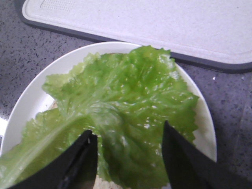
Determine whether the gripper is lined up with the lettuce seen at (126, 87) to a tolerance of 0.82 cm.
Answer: No
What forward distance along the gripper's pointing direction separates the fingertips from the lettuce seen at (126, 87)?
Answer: About 1.8 in, forward only.
